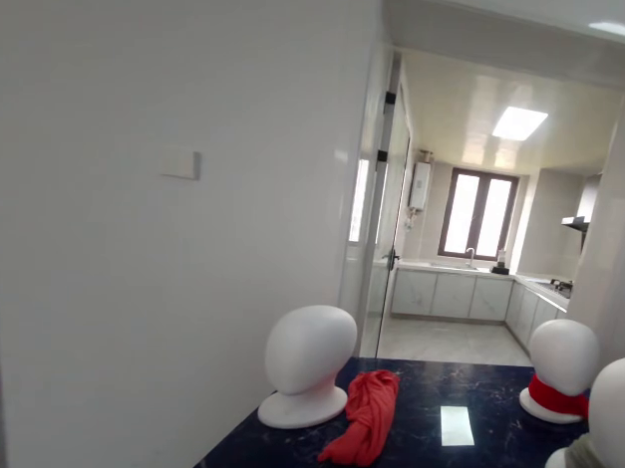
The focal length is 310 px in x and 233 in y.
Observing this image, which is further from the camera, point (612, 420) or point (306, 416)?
point (306, 416)

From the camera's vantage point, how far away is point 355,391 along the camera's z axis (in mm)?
730

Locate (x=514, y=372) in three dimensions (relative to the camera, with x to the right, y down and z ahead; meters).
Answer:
(0.553, 0.564, 0.775)

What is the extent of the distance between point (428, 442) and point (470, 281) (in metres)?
3.46

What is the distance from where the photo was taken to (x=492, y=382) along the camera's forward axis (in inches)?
28.03

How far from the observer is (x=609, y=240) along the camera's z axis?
74.5 cm

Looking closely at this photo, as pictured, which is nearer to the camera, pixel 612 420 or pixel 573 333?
pixel 612 420

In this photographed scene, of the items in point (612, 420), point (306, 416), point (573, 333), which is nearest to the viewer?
point (612, 420)

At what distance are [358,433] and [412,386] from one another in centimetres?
25.5

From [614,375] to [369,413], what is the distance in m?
0.48

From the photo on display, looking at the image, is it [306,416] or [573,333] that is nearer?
[573,333]

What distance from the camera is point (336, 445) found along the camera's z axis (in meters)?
0.53

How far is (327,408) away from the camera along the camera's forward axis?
0.68 meters

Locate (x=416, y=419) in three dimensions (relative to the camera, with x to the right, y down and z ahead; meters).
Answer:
(0.180, 0.522, 0.603)

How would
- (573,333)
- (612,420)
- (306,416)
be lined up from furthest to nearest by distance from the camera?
(306,416)
(573,333)
(612,420)

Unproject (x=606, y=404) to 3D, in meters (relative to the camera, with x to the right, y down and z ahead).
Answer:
(0.341, 0.290, 0.259)

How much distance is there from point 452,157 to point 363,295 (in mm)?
2803

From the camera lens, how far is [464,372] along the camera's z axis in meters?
0.81

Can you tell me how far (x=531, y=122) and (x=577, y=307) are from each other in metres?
1.71

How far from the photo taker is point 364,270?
128.0 cm

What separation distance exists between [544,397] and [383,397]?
36.9 cm

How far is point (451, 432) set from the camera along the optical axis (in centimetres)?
251.8

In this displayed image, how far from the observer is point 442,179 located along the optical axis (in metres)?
3.58
